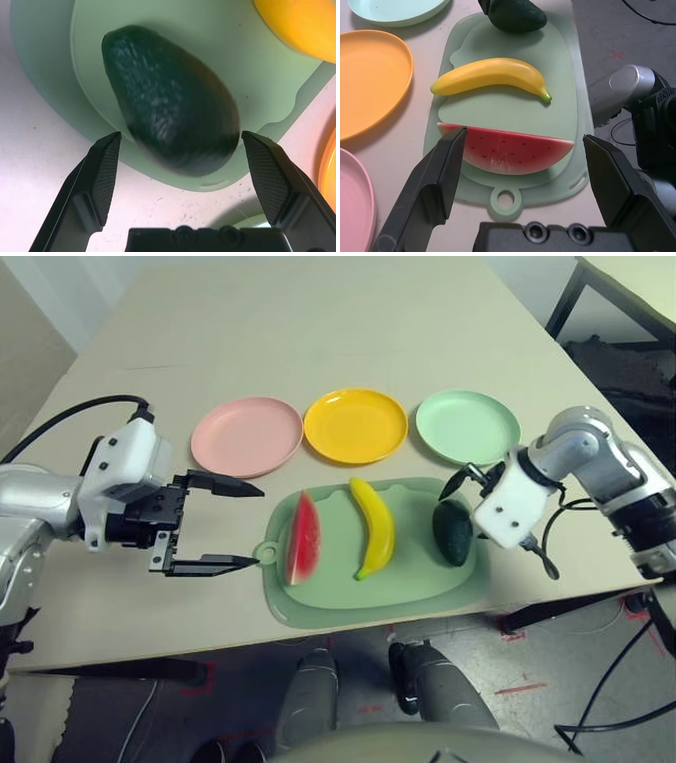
<question>Can you see whether the avocado seen at (170, 117) or point (288, 50) is farther from the camera?</question>
<answer>Point (288, 50).</answer>
<question>What distance is point (25, 135) from the camera at? Round it.</question>
<answer>14 cm.</answer>
<question>What's the z-distance of point (328, 105) from the camera? Round it.</question>
<answer>18 cm.</answer>
<question>At what distance from the camera does point (85, 35) appear? Round it.</question>
<answer>13 cm.</answer>
<question>Can you estimate how far point (288, 50) is from the avocado seen at (170, 117)? Round it.</question>
<answer>12 cm.</answer>
<question>Relative to the camera, is point (189, 37) nearer than point (157, 238)?</question>
<answer>No.</answer>
<question>Quick one: depth of point (242, 31)? Round it.</question>
<answer>14 cm.</answer>
